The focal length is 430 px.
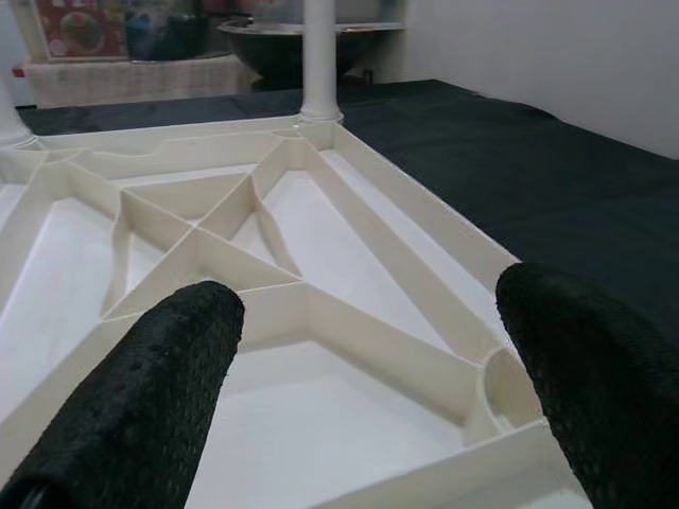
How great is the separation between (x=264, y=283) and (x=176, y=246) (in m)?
0.06

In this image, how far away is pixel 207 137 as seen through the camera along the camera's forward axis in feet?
1.45

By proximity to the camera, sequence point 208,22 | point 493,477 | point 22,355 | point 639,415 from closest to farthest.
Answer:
point 639,415 < point 493,477 < point 22,355 < point 208,22

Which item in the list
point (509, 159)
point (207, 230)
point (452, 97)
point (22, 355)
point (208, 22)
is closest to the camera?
point (22, 355)

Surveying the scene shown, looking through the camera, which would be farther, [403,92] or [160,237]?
[403,92]

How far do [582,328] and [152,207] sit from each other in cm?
29.4

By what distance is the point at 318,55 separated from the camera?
46.7 centimetres

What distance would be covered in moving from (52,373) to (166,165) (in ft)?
0.95

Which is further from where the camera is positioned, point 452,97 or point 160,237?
point 452,97

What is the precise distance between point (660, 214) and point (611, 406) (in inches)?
17.22

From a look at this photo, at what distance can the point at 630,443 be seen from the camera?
62 millimetres

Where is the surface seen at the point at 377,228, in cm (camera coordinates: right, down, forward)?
(2.3, -1.8, 31.0)

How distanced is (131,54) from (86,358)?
1.03m

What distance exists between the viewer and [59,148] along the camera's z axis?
16.85 inches

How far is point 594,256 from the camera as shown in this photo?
350mm

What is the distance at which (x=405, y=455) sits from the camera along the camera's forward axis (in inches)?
7.06

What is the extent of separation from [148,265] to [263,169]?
0.13 meters

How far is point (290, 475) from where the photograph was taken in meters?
0.17

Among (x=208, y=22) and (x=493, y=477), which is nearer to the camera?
(x=493, y=477)

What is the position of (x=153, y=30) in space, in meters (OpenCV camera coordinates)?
(-0.443, -0.521, 1.001)

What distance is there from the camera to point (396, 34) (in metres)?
0.93

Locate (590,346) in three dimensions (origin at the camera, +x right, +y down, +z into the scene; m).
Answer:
(0.041, 0.015, 0.071)

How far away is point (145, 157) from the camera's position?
427mm
